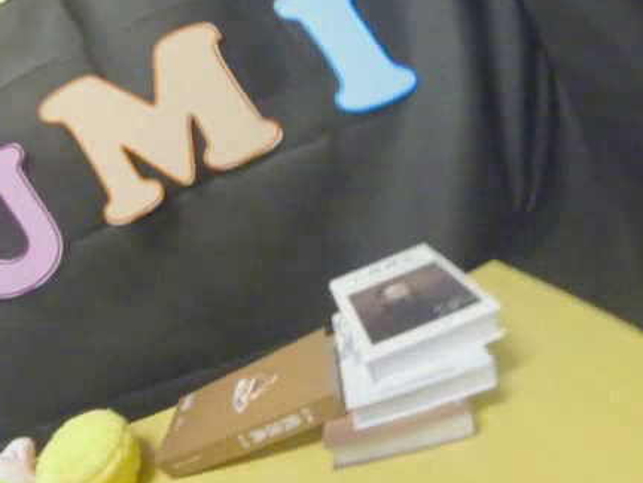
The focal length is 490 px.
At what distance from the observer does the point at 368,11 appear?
2.795ft

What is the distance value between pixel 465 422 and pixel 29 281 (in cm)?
83.5

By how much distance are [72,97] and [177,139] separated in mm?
226

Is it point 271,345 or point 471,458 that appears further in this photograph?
point 271,345

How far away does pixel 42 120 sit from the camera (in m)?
0.80

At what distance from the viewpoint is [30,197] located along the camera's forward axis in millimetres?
824

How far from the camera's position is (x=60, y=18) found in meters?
0.77

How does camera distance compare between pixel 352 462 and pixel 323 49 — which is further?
pixel 323 49

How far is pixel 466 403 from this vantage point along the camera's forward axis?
0.49 meters

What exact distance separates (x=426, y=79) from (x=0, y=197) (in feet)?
2.82

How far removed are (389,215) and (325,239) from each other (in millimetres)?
134

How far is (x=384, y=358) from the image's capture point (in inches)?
20.27

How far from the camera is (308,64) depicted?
863 millimetres

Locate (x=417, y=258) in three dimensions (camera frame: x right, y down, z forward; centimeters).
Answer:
(15.6, 2.7, 78.4)

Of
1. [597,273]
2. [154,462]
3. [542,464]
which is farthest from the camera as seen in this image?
[597,273]

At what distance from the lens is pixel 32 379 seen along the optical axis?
2.826 ft

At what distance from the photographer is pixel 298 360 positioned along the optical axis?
0.66 meters

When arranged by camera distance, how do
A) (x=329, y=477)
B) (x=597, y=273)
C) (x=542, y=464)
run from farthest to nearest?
(x=597, y=273)
(x=329, y=477)
(x=542, y=464)

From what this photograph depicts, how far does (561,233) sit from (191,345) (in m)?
0.84

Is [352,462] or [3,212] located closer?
[352,462]

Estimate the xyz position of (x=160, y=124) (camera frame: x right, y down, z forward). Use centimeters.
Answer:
(-28.0, -25.6, 84.6)

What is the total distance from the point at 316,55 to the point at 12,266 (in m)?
0.75

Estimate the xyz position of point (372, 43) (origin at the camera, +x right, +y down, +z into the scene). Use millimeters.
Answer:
(120, -433, 867)
